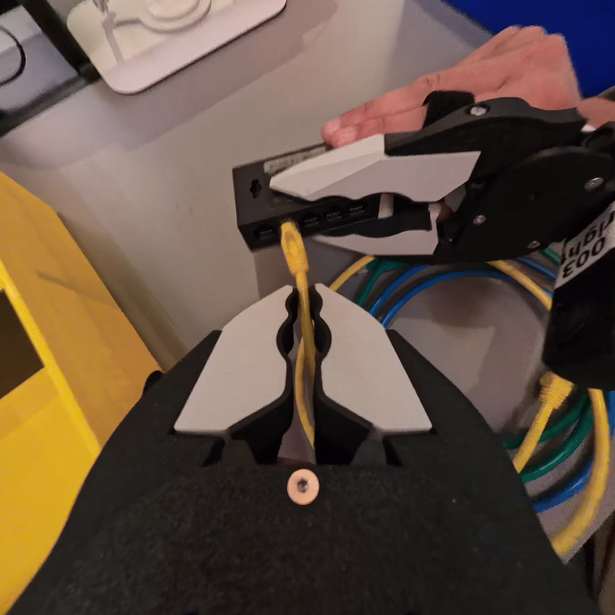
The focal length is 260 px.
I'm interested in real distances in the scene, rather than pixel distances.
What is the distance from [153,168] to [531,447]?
378 mm

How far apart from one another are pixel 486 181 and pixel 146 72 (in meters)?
0.36

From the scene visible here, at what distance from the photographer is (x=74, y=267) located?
189mm

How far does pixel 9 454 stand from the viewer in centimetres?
18.9

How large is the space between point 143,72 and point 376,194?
315mm

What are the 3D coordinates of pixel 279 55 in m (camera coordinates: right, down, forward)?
(-0.030, -0.273, 0.280)

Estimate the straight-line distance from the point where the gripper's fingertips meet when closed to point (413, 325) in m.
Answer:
0.11

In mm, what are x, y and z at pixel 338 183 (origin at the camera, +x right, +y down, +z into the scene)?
(15, -63, 131)

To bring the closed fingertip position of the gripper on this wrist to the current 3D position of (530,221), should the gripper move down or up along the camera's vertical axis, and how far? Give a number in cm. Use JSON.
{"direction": "up", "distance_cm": 3.5}

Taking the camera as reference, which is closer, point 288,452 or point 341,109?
point 288,452

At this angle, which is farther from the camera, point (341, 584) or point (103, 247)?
point (103, 247)

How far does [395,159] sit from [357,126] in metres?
0.03

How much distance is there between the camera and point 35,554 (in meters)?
0.17

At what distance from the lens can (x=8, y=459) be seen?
188mm

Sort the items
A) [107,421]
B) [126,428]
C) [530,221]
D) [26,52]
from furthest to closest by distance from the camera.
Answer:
[26,52] → [530,221] → [107,421] → [126,428]

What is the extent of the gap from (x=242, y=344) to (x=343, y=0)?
42.3cm

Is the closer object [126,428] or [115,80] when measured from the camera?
[126,428]

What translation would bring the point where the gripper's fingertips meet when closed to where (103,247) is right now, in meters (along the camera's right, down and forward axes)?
(-0.183, -0.044, 0.090)

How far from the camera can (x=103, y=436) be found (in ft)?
0.33

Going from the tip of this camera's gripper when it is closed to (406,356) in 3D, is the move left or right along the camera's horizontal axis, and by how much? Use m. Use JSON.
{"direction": "right", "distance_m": 0.034}

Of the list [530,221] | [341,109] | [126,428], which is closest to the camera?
[126,428]

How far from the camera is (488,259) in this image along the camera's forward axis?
16.4 centimetres

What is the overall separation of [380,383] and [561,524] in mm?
204

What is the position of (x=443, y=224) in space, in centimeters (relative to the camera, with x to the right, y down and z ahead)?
(8.5, -5.2, 16.1)

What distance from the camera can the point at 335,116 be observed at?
10.09 inches

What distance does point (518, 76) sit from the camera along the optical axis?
4.83 inches

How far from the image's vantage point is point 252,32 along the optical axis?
0.29 m
